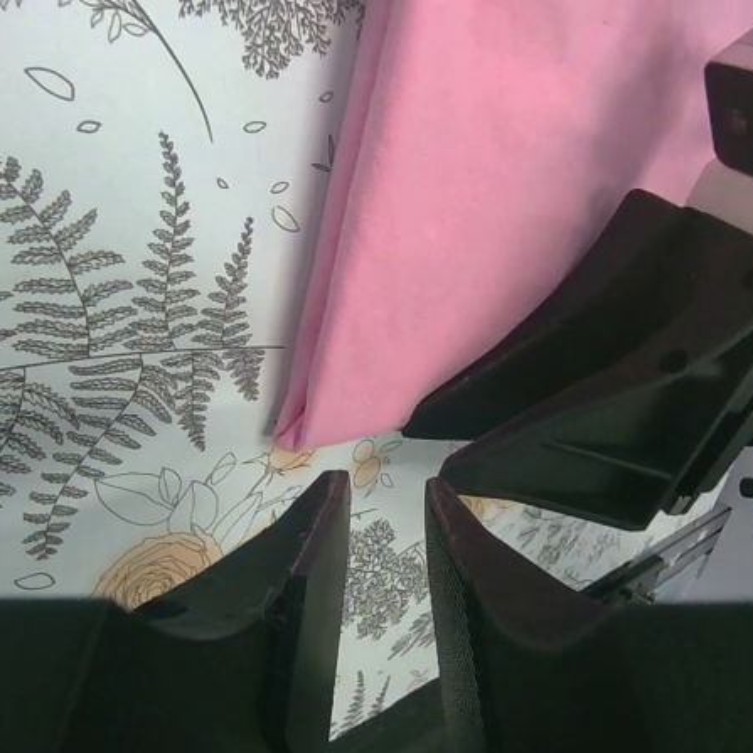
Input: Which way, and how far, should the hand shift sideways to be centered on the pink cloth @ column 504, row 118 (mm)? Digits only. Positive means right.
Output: 33
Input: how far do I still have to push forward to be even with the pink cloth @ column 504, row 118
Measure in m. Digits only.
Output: 0.098
